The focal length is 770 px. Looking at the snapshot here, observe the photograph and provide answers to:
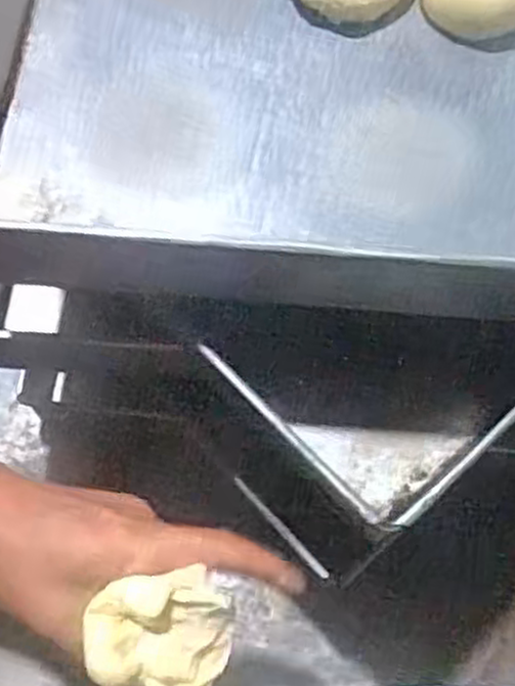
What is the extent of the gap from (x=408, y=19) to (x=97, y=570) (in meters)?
0.340

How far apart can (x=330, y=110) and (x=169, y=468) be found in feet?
0.905

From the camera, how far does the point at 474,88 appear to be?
1.382 ft

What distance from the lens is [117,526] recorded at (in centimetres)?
38.3

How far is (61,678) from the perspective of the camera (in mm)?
521

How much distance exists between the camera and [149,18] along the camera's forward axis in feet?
1.464

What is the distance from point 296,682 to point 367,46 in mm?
405

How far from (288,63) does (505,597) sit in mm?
378

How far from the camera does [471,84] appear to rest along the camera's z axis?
0.421 metres

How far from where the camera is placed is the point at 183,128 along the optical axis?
40.9 cm

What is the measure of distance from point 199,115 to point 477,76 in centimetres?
15.5

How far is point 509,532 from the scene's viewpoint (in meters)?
0.529

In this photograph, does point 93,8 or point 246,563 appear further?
point 93,8

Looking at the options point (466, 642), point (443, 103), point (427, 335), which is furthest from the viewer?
point (466, 642)

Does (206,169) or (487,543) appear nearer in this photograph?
(206,169)

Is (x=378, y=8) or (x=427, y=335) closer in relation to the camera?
(x=427, y=335)

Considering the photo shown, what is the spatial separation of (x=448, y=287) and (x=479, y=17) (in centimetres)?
18.5

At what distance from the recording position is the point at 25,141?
396 mm

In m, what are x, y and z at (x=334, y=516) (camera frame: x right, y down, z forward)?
(0.052, 0.117, 0.517)

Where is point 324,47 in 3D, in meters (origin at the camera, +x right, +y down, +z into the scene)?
(0.037, -0.164, 0.428)

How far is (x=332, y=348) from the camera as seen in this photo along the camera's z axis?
1.282ft

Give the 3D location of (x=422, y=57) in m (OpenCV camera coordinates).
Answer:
(0.091, -0.158, 0.424)

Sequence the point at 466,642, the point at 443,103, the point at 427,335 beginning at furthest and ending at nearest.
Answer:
the point at 466,642 → the point at 443,103 → the point at 427,335
